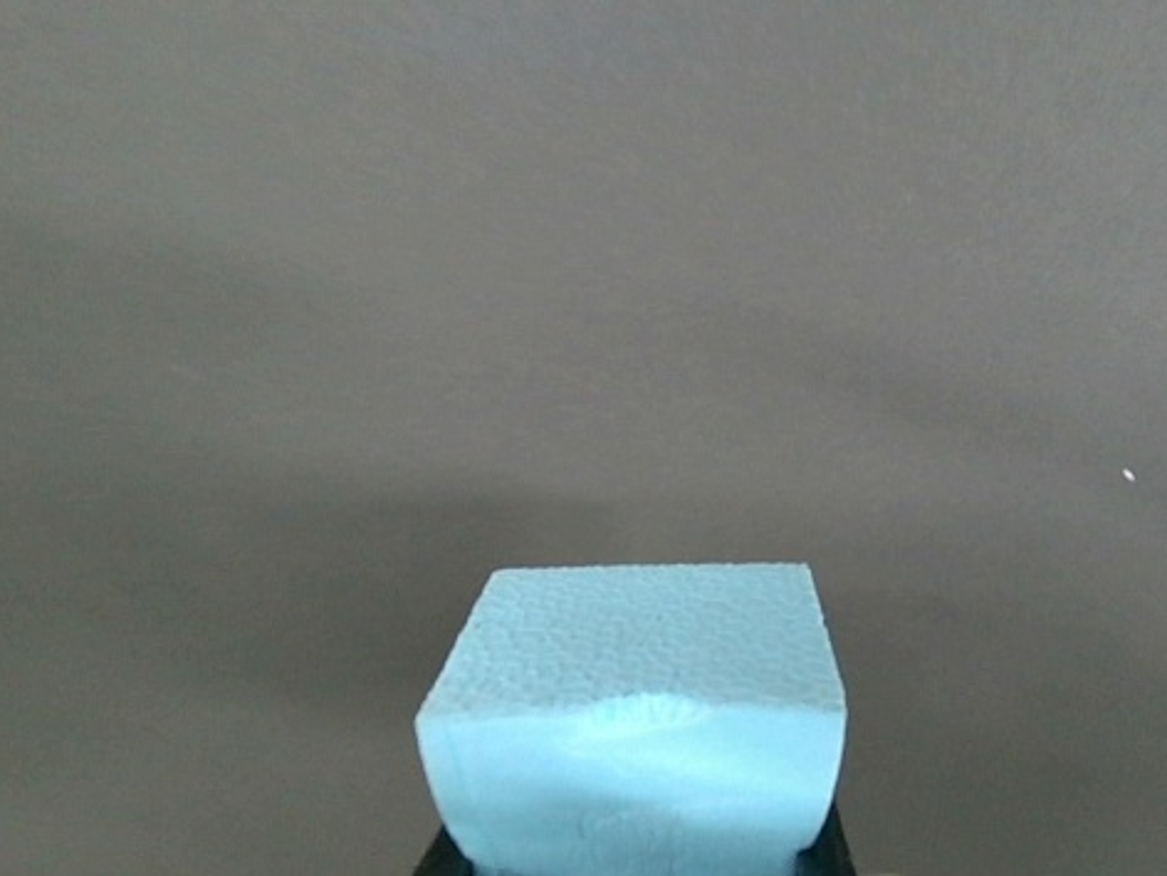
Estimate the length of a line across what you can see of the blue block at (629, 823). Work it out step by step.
True size ≈ 4.7 cm
Opposite edges: (448, 828), (824, 818)
Size in the image = √((824 − 448)² + (828 − 818)²) = 376 px
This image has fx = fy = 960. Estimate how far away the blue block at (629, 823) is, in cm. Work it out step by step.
Distance from the camera = focal length × true size ÷ size in the image = 960 × 4.7 ÷ 376 = 12.0 cm
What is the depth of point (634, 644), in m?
0.13
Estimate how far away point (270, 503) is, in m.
0.26
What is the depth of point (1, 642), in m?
0.27
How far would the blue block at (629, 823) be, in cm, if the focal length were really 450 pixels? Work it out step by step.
Distance from the camera = focal length × true size ÷ size in the image = 450 × 4.7 ÷ 376 = 5.6 cm
